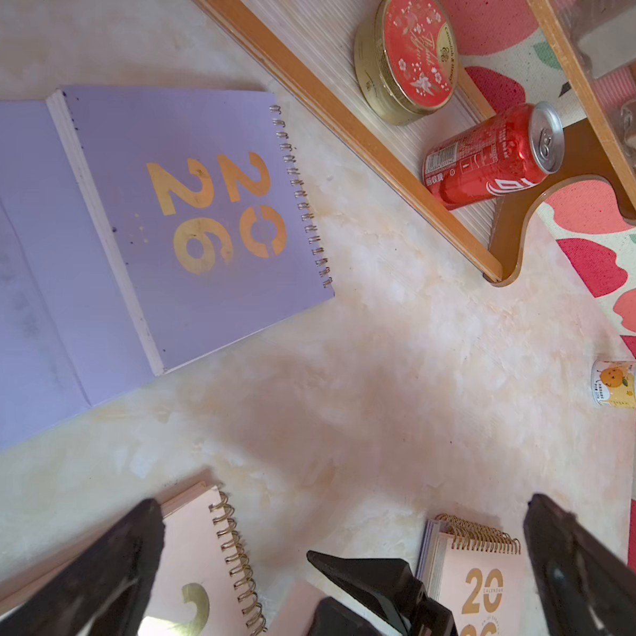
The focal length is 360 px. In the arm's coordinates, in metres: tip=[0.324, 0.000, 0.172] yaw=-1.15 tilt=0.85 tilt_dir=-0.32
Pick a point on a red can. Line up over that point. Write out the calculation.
Red can: at (501, 157)
Going straight down, the gripper lands at: (183, 424)
Offset right in the picture ≈ 0.217 m
Offset up in the picture ≈ 0.193 m
Picture right, in the arm's axes = (cos(yaw), sin(yaw)) = (cos(-1.15), sin(-1.15)) = (0.408, -0.913)
Picture up, in the arm's axes = (-sin(yaw), cos(yaw)) = (0.913, 0.408)
Move = offset right × picture right + offset up × picture up = 0.217 × (0.408, -0.913) + 0.193 × (0.913, 0.408) = (0.265, -0.119) m
New position = tip + move = (0.324, 0.000) + (0.265, -0.119) = (0.589, -0.119) m
Distance to move = √(0.265² + (-0.119)²) = 0.290 m
Lined up before moving (within 0.02 m)? 0.290 ≥ 0.02, so no
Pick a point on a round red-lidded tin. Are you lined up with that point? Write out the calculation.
Round red-lidded tin: at (406, 51)
Going straight down, the gripper lands at: (183, 424)
Offset right in the picture ≈ 0.156 m
Offset up in the picture ≈ 0.285 m
Picture right, in the arm's axes = (cos(yaw), sin(yaw)) = (cos(-1.15), sin(-1.15)) = (0.408, -0.913)
Picture up, in the arm's axes = (-sin(yaw), cos(yaw)) = (0.913, 0.408)
Move = offset right × picture right + offset up × picture up = 0.156 × (0.408, -0.913) + 0.285 × (0.913, 0.408) = (0.324, -0.026) m
New position = tip + move = (0.324, 0.000) + (0.324, -0.026) = (0.648, -0.026) m
Distance to move = √(0.324² + (-0.026)²) = 0.325 m
Lined up (within 0.02 m)? 0.325 ≥ 0.02, so no
